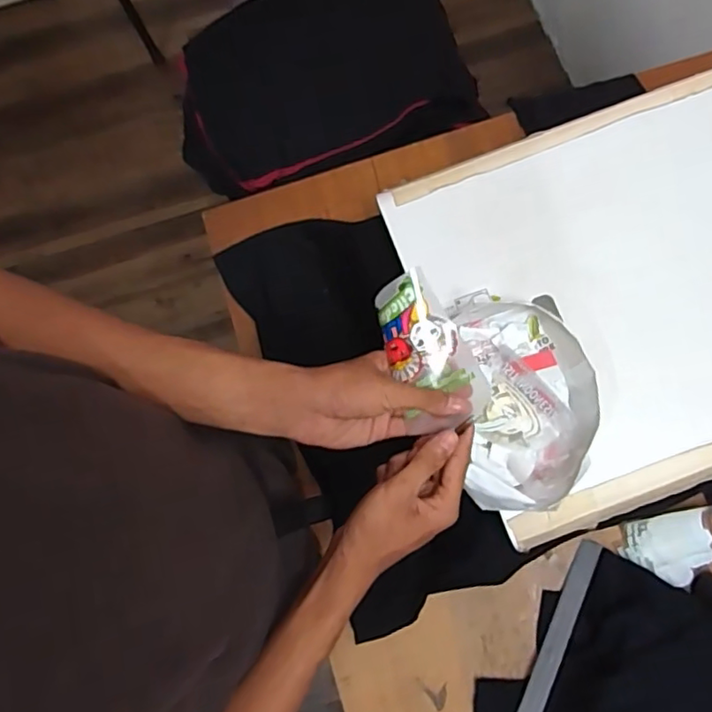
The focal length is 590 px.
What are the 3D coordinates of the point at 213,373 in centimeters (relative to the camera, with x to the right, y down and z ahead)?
(-10.1, 1.2, 45.0)

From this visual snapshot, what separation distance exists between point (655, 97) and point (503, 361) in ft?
1.17

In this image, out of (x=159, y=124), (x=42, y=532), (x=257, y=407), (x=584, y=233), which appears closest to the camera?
(x=42, y=532)

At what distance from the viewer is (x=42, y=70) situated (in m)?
1.93

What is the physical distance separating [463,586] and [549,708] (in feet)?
0.52

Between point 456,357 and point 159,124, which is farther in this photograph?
point 159,124

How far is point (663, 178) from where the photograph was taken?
602 millimetres

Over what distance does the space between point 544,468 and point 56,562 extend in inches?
16.74

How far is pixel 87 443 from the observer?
0.32 metres

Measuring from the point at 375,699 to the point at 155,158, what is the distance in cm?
157.2

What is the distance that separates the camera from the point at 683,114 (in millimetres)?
612

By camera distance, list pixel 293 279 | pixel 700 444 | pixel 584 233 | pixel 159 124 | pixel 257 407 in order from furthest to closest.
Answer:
pixel 159 124, pixel 293 279, pixel 584 233, pixel 700 444, pixel 257 407

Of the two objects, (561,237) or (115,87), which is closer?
(561,237)

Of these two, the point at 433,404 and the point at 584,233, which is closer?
the point at 433,404

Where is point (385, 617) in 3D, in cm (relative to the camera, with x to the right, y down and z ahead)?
(3.9, 31.3, 71.2)

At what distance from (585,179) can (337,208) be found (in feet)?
1.14

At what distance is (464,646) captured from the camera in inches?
27.42

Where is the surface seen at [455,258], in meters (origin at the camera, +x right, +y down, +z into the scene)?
(0.109, -0.104, 0.625)

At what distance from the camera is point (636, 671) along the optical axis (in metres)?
0.60

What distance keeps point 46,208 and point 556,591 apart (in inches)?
68.87

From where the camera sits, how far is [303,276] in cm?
78.0

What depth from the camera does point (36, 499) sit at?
0.28 m

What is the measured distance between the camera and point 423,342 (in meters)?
0.49
